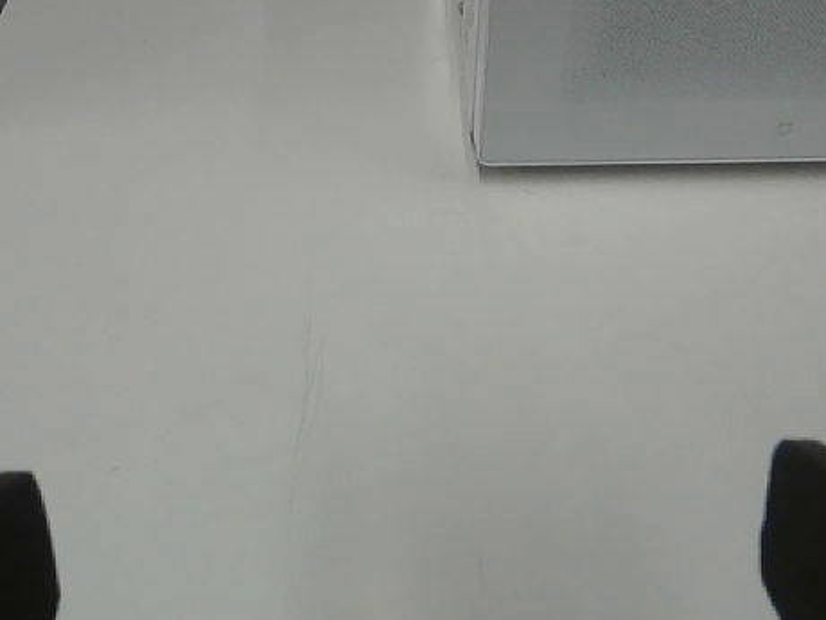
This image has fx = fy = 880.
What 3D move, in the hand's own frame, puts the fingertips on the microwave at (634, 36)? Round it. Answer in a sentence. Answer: Expressed in the hand's own frame, the displacement to the microwave is 12 cm right, 4 cm up and 38 cm forward.
